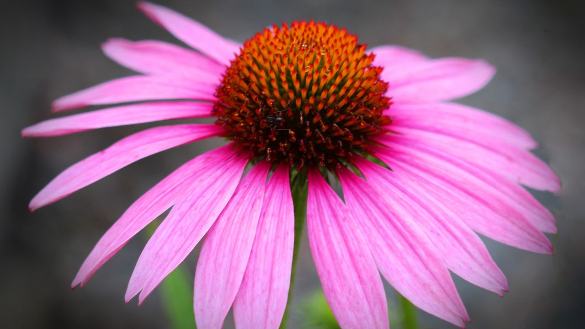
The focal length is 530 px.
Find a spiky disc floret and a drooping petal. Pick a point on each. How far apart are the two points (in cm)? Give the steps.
Spiky disc floret: at (303, 95), depth ~ 9.8 cm
Drooping petal: at (120, 158), depth ~ 9.5 cm
Gap in the image plane ~ 3.5 cm
Depth gap = 9.8 - 9.5 = 0.3 cm
Distance = sqrt(gap in the image plane**2 + depth gap**2) = sqrt(3.5**2 + 0.3**2) = 3.5 cm
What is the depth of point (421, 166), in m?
0.099
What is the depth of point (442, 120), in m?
0.114
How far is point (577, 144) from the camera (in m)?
0.106
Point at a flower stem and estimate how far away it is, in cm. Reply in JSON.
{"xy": [299, 226], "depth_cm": 9.3}
